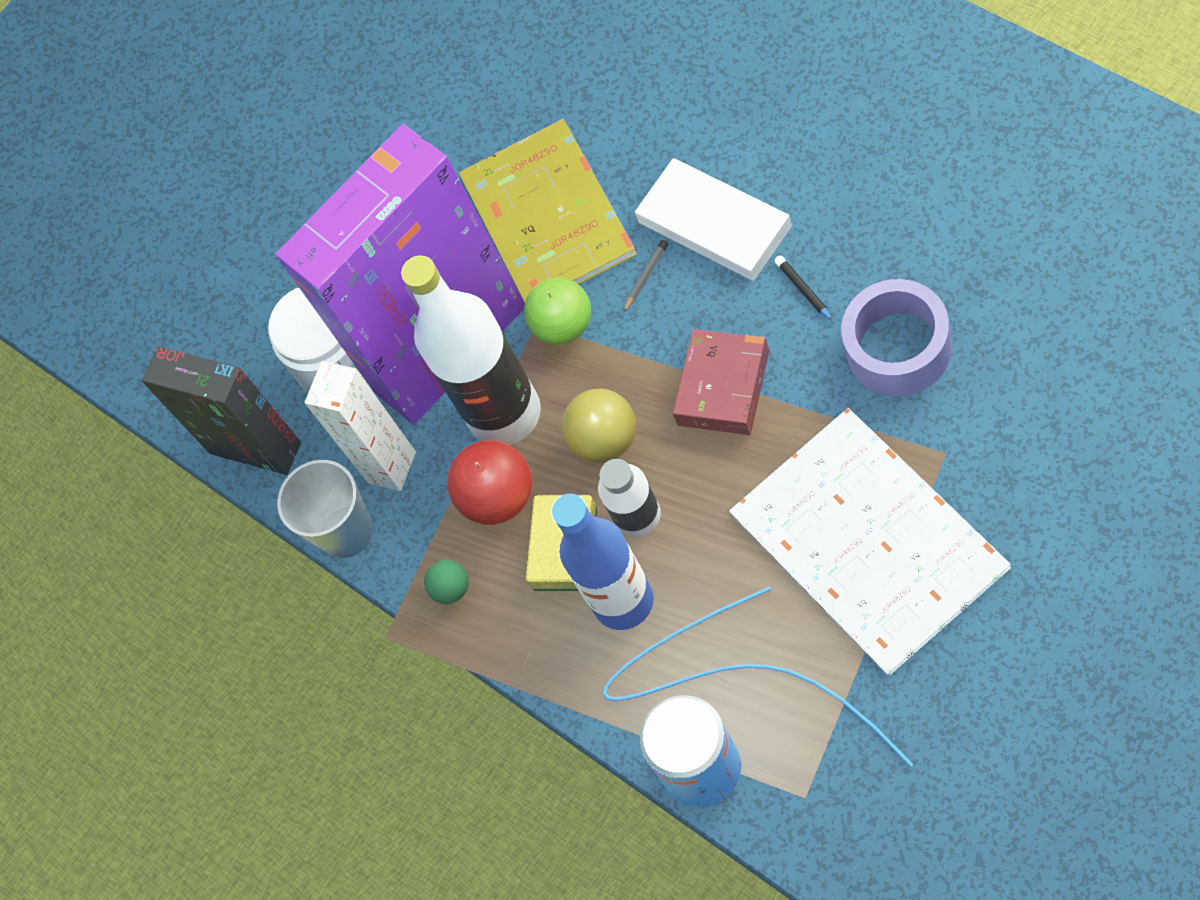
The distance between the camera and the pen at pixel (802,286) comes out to 7.1 feet.
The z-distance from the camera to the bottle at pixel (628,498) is 6.7 feet.
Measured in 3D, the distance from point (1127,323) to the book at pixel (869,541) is 1.1 feet.
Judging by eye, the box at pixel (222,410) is 6.9 feet from the camera.
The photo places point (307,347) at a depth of 7.1 feet.
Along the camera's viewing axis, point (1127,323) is 6.9 feet out.
